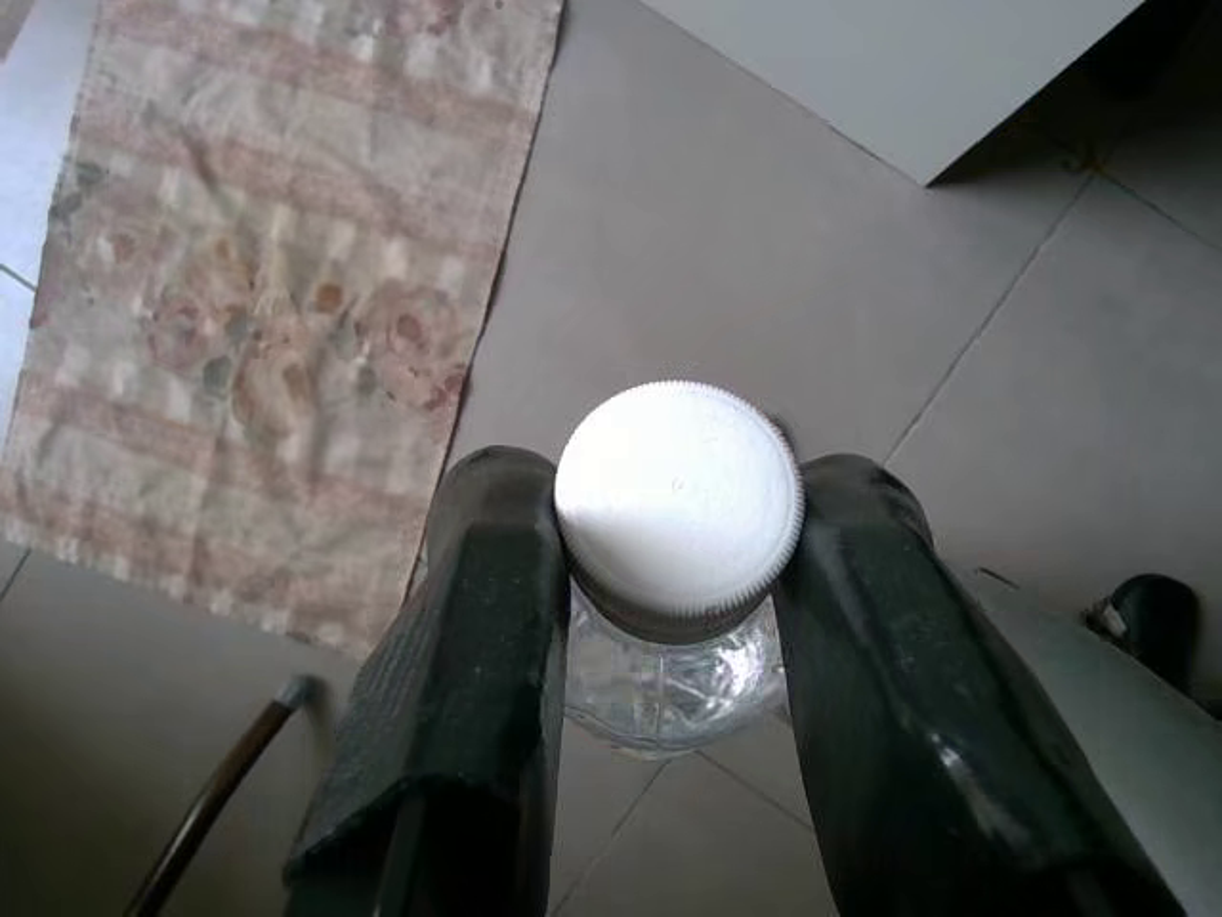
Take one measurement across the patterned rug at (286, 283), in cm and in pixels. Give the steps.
True size ≈ 39.8 cm
Edge pixels: (49, 221), (477, 334)
Size in the image = √((477 − 49)² + (334 − 221)²) = 443 px
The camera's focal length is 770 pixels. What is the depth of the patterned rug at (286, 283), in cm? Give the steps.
Distance = focal length × true size / size in the image = 770 × 39.8 / 443 = 69.2 cm
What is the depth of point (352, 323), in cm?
65.9
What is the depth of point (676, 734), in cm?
11.7
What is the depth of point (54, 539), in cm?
69.9
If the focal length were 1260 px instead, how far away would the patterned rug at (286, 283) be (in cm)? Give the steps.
Distance = focal length × true size / size in the image = 1260 × 39.8 / 443 = 113.2 cm
